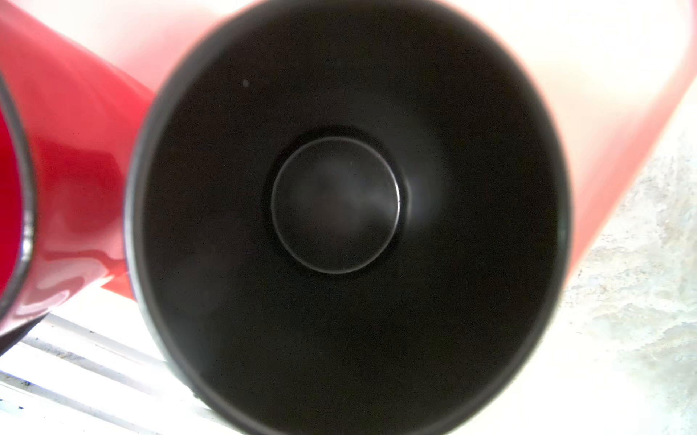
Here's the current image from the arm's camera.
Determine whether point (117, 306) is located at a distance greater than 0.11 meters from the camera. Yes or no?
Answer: Yes.
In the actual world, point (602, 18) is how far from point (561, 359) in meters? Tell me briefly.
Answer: Going straight from point (602, 18) to point (561, 359) covers 0.191 meters.
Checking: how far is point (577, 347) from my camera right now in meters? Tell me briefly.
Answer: The distance between the lens and point (577, 347) is 0.168 meters.
